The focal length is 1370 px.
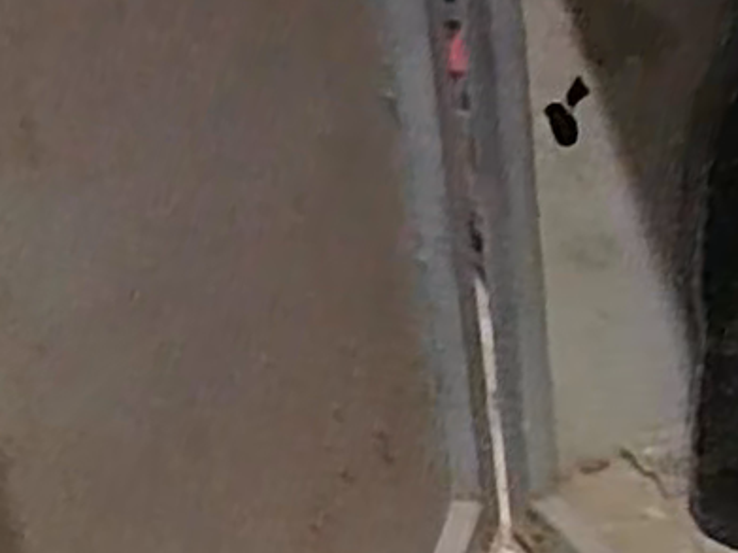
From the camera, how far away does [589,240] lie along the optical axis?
0.840 meters

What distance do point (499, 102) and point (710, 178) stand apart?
0.430ft

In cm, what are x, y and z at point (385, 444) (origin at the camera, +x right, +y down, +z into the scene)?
(0.9, 8.7, 70.8)

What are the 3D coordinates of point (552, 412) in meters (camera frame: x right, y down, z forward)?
(0.118, 0.087, 0.882)

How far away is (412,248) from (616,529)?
0.217 meters

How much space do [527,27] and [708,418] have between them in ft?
0.878

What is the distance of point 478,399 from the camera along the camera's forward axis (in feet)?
2.902

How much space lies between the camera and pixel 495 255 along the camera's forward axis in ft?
2.810

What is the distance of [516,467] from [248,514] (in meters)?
0.381

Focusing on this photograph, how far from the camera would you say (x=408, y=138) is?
0.742m

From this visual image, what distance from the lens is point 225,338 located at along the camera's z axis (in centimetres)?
51.2

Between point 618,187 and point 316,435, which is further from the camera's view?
point 618,187

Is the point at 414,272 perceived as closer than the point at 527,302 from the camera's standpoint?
Yes

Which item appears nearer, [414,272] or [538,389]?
[414,272]

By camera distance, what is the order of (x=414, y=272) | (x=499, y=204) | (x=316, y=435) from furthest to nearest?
(x=499, y=204) → (x=414, y=272) → (x=316, y=435)

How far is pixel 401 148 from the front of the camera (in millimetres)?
722

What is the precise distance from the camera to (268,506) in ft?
1.867

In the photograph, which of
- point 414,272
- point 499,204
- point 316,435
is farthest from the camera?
point 499,204

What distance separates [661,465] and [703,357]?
77mm

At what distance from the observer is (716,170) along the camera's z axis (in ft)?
2.630

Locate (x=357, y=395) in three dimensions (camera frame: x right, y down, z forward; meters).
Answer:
(-0.005, 0.058, 0.665)

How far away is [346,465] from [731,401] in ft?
0.978

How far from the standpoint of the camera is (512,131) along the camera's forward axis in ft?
2.644
